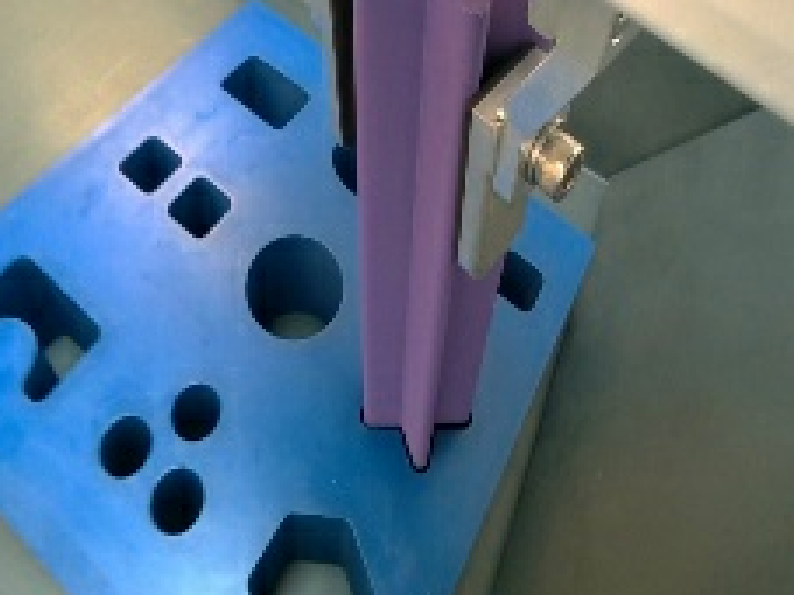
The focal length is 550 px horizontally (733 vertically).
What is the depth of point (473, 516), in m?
0.209
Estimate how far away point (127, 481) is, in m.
0.197
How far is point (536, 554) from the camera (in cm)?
23.6
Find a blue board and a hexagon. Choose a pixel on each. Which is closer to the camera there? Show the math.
Blue board: pixel (138, 400), depth ≈ 21.1 cm
Hexagon: pixel (309, 586), depth ≈ 23.6 cm
Comparison: 21.1 < 23.6
Closer: blue board
